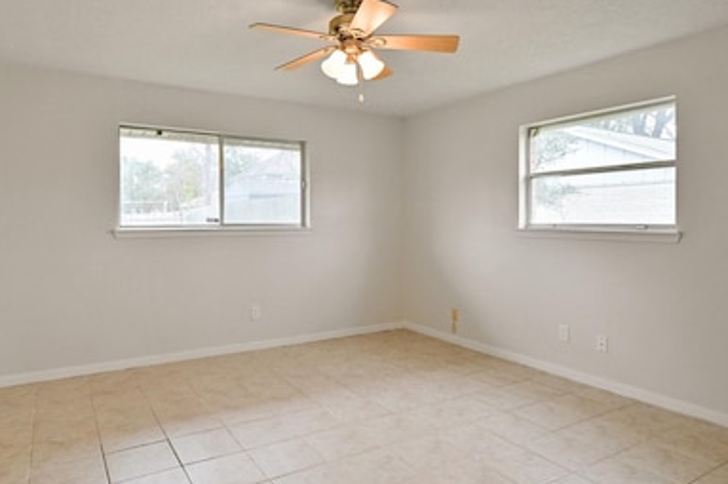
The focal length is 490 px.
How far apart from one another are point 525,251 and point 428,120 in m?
1.70

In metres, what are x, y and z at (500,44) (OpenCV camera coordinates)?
(0.86, -1.29, 3.18)

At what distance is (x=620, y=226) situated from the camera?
3.63m

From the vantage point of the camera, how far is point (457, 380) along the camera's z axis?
151 inches

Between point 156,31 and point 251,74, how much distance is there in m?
0.98

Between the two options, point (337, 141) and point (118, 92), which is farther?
point (337, 141)

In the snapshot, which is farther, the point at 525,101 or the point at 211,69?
the point at 525,101

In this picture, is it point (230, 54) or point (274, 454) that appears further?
point (230, 54)

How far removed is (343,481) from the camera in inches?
92.9

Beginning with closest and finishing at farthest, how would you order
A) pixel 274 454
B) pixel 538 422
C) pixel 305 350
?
pixel 274 454
pixel 538 422
pixel 305 350

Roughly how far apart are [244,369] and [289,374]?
40 centimetres

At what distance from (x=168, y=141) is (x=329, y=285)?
2.09 metres

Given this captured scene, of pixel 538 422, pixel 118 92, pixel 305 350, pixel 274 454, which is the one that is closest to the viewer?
pixel 274 454

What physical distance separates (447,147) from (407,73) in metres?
1.29

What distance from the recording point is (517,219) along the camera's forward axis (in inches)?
168

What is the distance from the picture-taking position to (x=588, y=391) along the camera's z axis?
3.67m

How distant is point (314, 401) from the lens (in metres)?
3.31

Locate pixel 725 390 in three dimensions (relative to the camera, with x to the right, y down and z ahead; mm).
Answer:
(2089, 849, 3161)

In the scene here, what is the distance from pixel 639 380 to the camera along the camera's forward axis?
3.55 m

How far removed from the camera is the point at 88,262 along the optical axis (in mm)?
3645

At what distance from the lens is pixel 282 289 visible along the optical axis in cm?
464

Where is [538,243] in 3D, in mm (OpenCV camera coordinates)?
(1383, -6, 4127)

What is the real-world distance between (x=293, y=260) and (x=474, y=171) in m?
1.89
